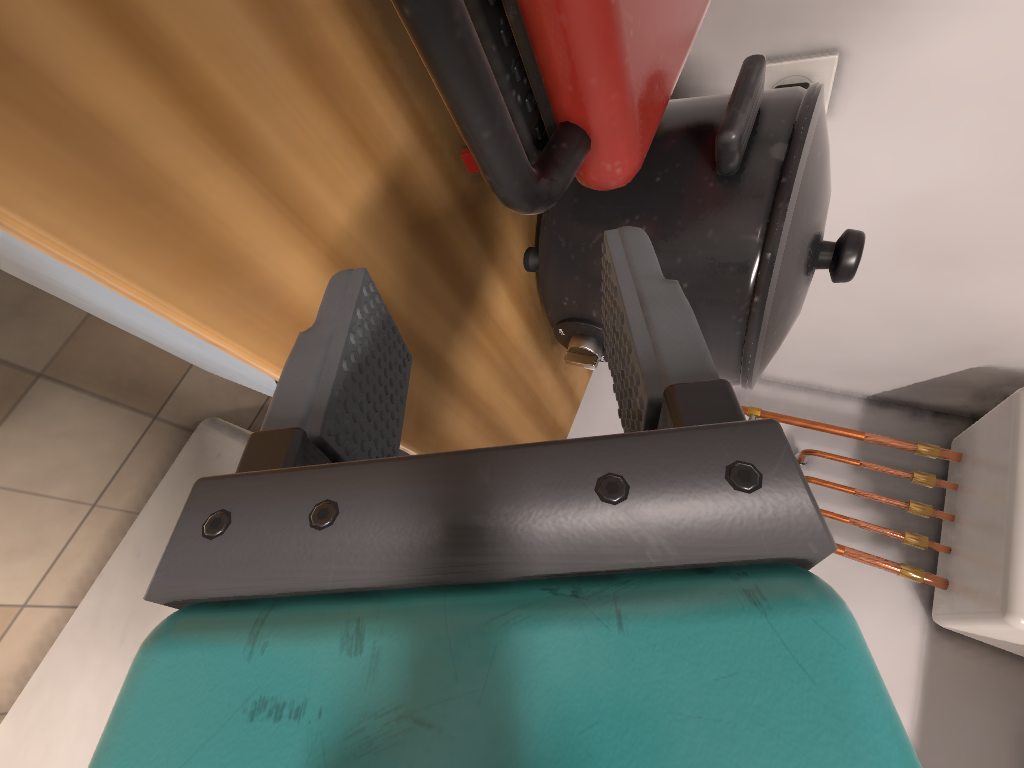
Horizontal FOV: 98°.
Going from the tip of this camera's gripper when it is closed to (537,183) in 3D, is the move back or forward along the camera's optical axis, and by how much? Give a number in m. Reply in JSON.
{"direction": "forward", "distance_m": 0.081}

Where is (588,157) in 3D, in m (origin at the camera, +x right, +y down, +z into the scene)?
(0.042, -0.125, 0.245)

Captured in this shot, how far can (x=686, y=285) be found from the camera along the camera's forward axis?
1.066ft

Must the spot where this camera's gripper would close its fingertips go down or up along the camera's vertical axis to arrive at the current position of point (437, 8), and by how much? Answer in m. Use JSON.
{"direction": "up", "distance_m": 0.097}

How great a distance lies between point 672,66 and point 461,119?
0.166 m

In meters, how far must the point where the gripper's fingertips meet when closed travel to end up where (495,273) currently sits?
0.241

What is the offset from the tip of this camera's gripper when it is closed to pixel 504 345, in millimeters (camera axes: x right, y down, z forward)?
(-2, -11, 267)

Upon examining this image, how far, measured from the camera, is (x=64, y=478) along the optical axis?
0.853 meters

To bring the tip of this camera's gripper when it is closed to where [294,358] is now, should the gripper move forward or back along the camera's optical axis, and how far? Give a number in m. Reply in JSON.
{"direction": "back", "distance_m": 0.030}

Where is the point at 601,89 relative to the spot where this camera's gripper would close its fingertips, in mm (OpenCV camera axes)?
(48, -117, 82)

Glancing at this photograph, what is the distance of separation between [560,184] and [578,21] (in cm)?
6.4

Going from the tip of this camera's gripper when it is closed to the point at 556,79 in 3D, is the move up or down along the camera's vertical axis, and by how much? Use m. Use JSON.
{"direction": "up", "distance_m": 0.123}

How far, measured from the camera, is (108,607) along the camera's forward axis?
844 mm

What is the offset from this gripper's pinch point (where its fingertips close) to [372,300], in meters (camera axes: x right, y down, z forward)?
(-0.032, 0.002, -0.011)

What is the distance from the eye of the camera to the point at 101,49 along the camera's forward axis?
0.482ft

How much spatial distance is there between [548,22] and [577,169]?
6.4 cm

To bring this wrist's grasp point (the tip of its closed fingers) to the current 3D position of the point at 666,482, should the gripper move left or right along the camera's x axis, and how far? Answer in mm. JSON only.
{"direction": "right", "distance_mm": 27}

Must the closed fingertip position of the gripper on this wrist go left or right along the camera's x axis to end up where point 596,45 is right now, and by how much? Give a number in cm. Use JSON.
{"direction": "right", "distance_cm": 4.2}

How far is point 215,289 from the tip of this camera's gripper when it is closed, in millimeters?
138

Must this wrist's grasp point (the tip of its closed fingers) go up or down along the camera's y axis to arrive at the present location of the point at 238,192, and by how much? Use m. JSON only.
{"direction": "up", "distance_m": 0.058}
